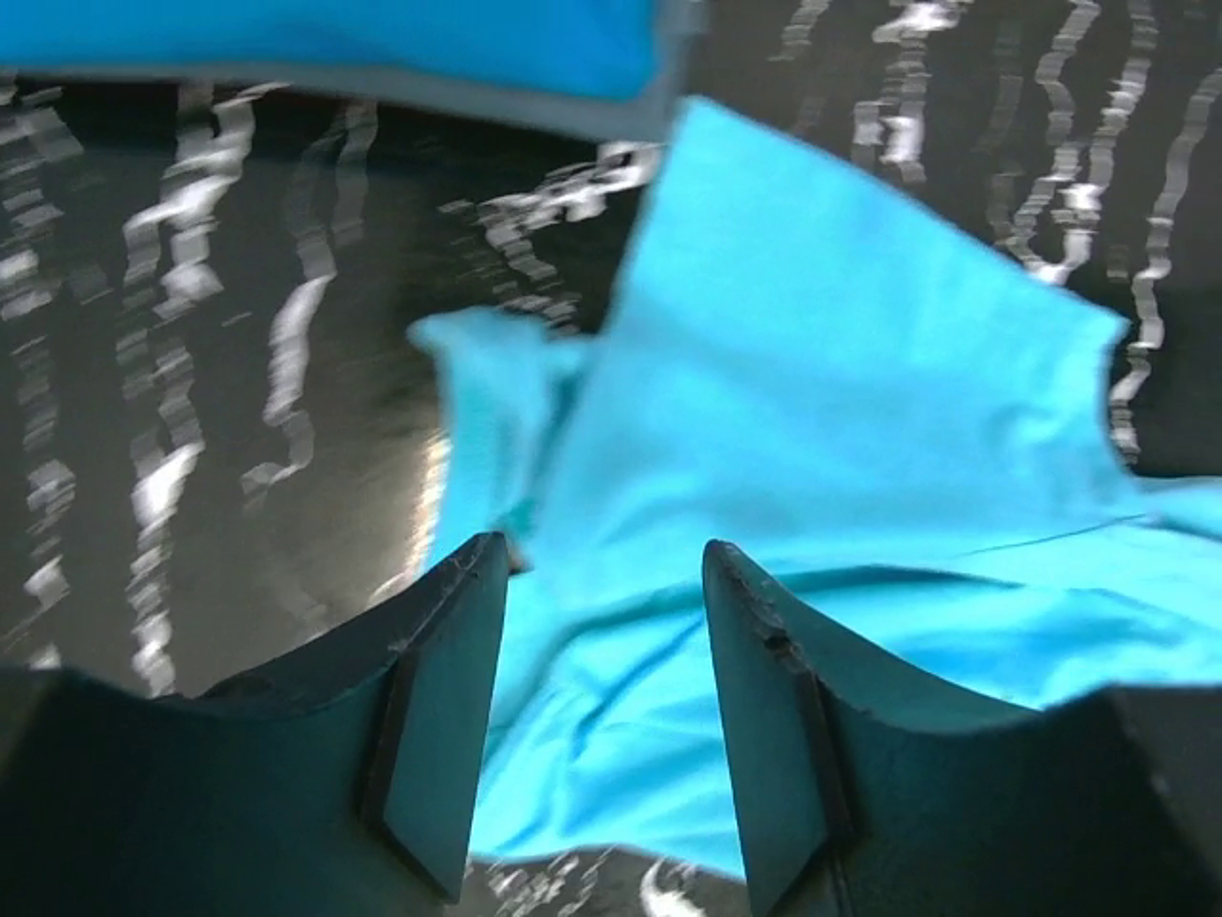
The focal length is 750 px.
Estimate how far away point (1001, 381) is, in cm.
25.3
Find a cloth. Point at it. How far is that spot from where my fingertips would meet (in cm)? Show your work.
Where the fingertips would meet: pixel (604, 562), depth ~ 14.9 cm
Cloth: pixel (846, 411), depth ~ 25.1 cm
Ahead = object depth - fingertip depth = 25.1 - 14.9 = 10.2 cm
Right of the fingertips ~ 8.0 cm
Down from the fingertips ~ -3.7 cm
Distance = sqrt(ahead**2 + right**2 + down**2) = sqrt(10.2**2 + 8.0**2 + (-3.7)**2) = 13.5 cm
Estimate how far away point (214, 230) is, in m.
0.24
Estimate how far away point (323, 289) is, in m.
0.25
